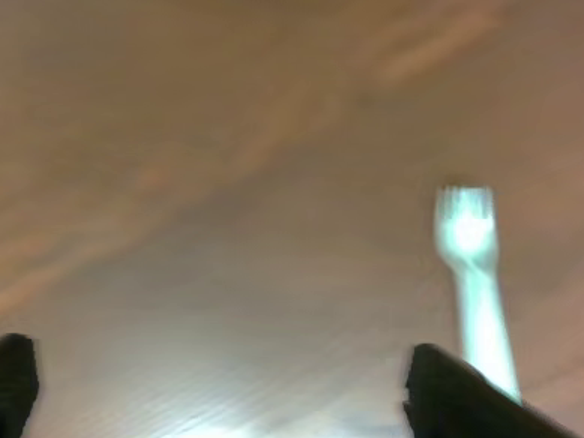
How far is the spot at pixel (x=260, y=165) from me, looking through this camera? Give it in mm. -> 335
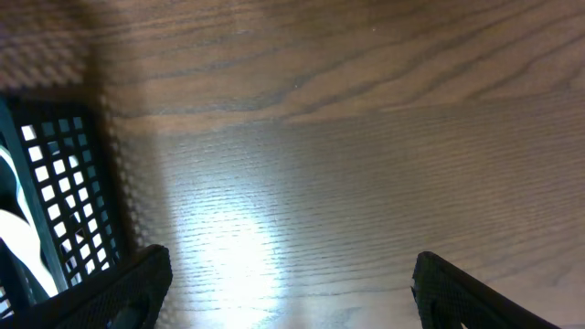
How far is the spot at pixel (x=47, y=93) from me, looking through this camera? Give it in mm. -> 230
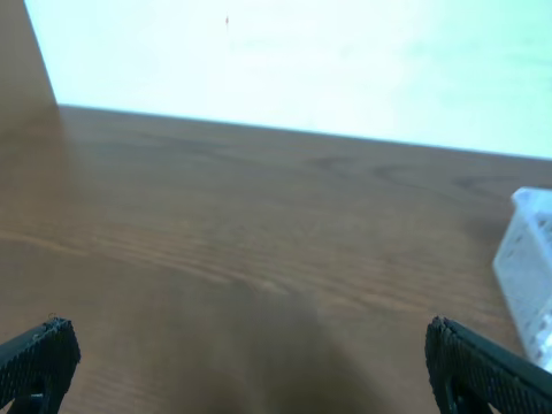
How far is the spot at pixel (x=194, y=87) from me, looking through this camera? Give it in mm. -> 627
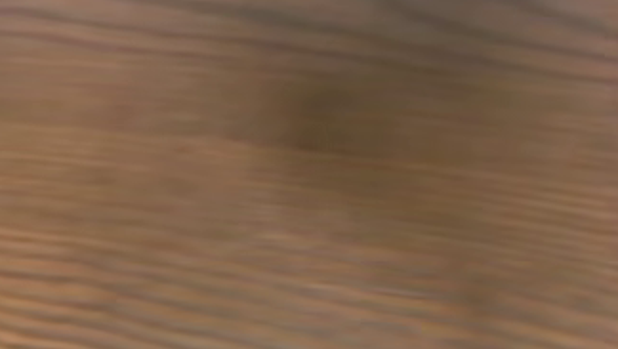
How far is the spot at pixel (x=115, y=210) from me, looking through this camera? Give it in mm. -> 337
